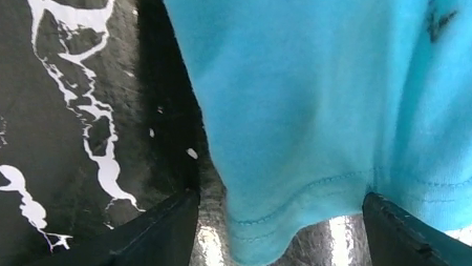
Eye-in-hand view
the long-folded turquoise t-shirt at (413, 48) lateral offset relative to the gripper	3.9cm right
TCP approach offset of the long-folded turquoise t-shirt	1.6cm
